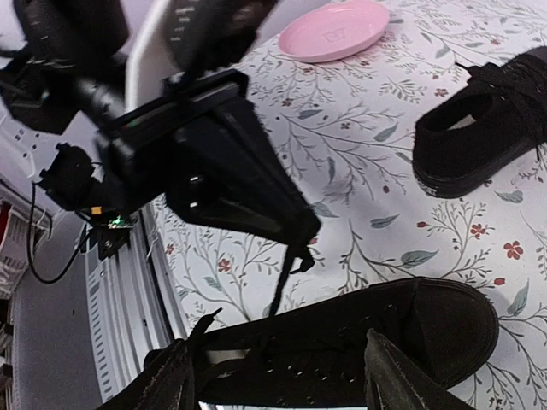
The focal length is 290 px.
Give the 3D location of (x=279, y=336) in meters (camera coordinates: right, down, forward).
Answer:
(0.003, 0.089, 0.182)

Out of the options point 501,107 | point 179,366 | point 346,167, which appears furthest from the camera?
point 346,167

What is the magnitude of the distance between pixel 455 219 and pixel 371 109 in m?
0.17

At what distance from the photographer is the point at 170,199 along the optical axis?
0.16 meters

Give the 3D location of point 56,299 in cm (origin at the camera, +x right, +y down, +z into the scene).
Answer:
(-40.4, 17.8, 41.6)

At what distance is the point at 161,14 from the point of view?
91mm

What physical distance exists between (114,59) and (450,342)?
0.27 m

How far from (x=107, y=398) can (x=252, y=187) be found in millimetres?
342

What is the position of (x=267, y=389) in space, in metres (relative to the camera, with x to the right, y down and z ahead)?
(-0.005, 0.117, 0.157)

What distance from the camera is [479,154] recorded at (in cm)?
19.1

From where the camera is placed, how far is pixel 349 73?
0.37 m

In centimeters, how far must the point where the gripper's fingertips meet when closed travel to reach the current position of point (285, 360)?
8.6

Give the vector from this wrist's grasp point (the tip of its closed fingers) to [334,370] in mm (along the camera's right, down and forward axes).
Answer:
(34, 47, 59)

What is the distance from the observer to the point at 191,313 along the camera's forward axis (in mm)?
281

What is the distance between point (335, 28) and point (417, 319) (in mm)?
481

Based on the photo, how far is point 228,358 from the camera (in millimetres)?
174

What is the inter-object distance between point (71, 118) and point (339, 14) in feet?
1.58

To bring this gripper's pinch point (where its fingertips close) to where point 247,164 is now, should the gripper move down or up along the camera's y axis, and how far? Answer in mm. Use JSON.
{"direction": "up", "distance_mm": 70}

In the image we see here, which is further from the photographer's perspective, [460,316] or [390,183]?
[390,183]

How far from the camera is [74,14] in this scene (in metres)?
0.10

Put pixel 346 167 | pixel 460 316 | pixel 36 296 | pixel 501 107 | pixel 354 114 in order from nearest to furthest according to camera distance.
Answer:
pixel 460 316, pixel 501 107, pixel 346 167, pixel 354 114, pixel 36 296

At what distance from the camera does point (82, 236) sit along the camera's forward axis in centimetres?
47.1

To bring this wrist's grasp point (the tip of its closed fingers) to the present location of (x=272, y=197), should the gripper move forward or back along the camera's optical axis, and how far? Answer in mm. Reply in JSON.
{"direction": "forward", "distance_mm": 40}

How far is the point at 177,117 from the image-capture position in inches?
5.04

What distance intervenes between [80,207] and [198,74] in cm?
38.9

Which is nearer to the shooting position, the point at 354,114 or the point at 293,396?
the point at 293,396
